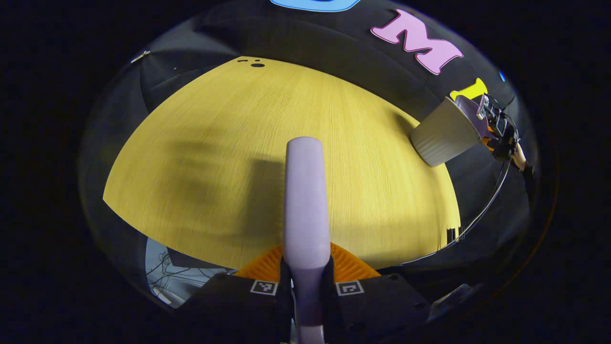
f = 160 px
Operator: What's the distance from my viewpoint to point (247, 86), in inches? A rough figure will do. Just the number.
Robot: 13
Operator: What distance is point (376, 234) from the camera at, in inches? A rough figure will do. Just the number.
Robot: 9
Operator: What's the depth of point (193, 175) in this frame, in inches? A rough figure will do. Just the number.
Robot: 7
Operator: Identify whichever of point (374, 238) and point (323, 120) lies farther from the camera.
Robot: point (323, 120)
